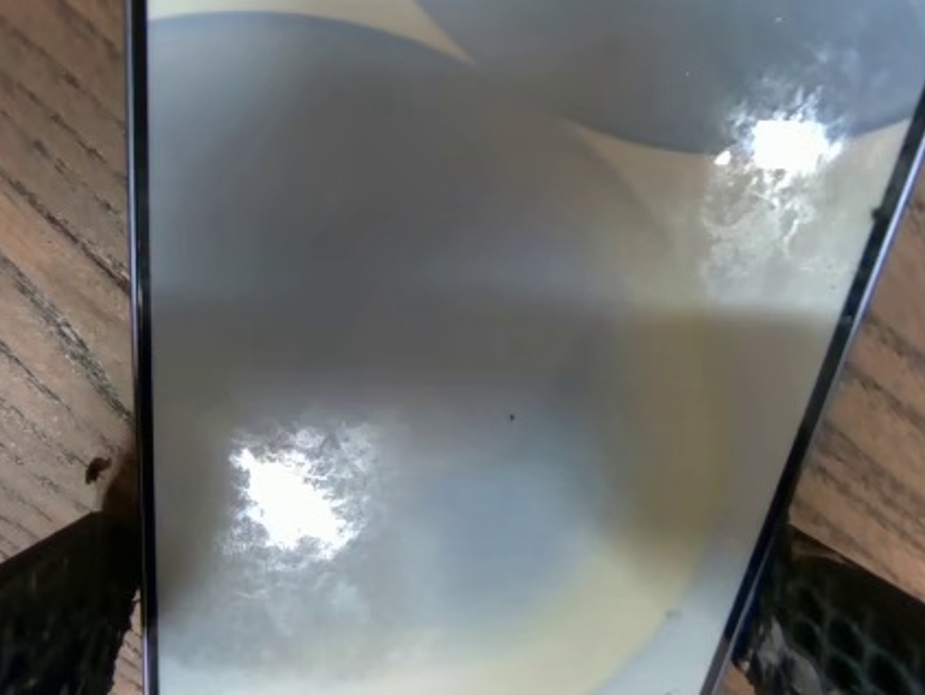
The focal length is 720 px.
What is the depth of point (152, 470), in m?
0.09
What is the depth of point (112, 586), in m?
0.09
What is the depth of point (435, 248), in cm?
7.8
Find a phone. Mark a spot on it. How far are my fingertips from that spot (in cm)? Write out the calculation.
Where the fingertips would meet: pixel (435, 554), depth ≈ 9.5 cm
Phone: pixel (531, 132), depth ≈ 7.3 cm
Ahead = object depth - fingertip depth = 7.3 - 9.5 = -2.2 cm
Right of the fingertips ≈ 1.0 cm
Down from the fingertips ≈ -5.1 cm
Straight-line distance = sqrt(ahead^2 + right^2 + down^2) = sqrt((-2.2)^2 + 1.0^2 + (-5.1)^2) = 5.6 cm
